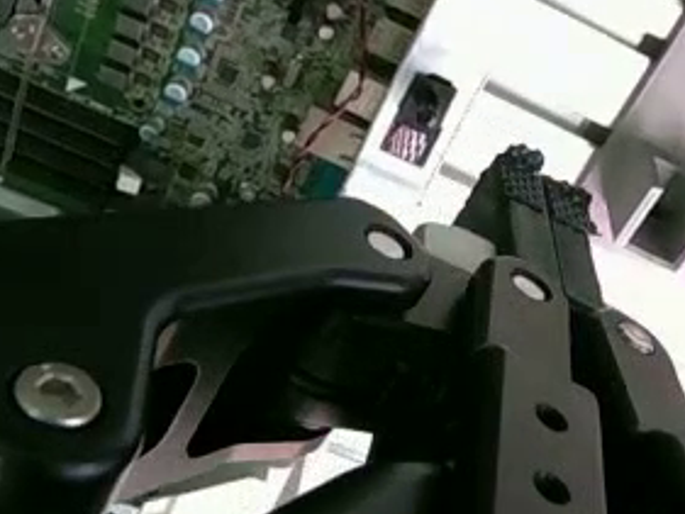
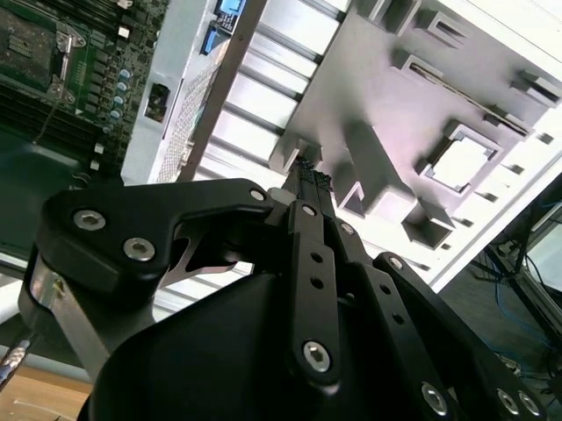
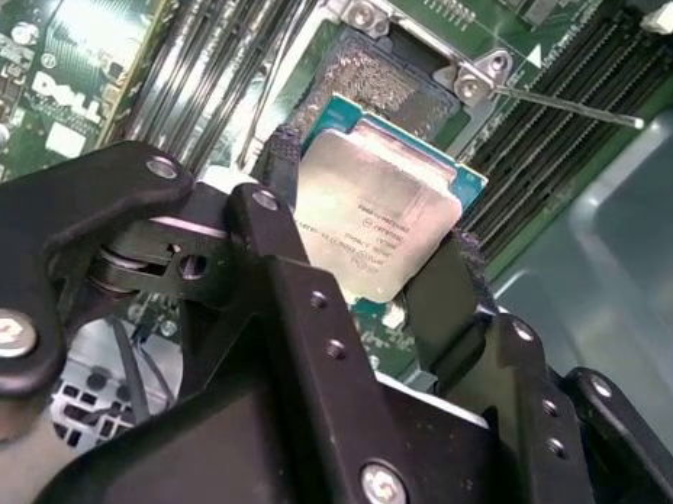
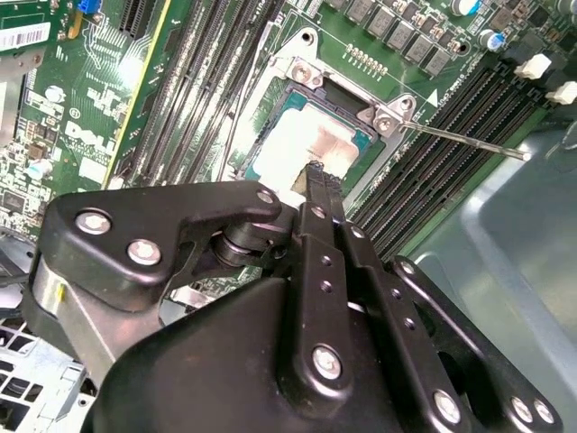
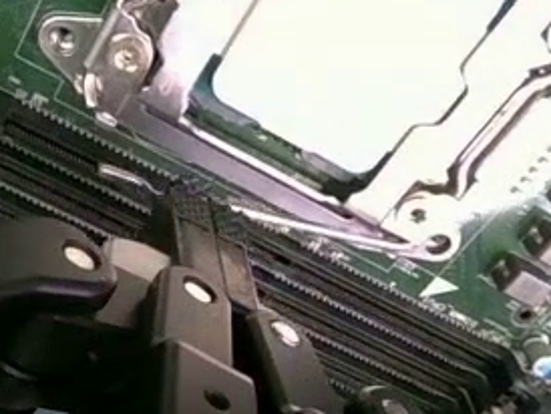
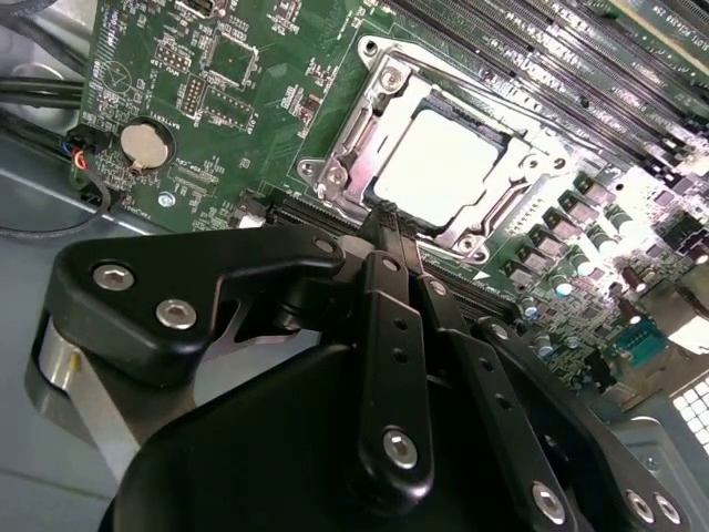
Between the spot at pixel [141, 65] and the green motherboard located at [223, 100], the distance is 0.034 m.
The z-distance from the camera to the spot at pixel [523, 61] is 0.164 m.
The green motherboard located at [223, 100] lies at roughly 0.180 m from the camera.
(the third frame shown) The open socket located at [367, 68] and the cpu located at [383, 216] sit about 0.084 m from each other.
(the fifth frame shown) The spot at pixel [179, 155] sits 0.168 m from the camera.
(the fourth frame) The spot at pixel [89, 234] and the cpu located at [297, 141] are 0.122 m apart.
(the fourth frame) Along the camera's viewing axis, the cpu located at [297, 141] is 0.173 m out.
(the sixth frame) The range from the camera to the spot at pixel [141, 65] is 0.173 m.
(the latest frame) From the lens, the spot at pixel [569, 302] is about 0.232 m away.
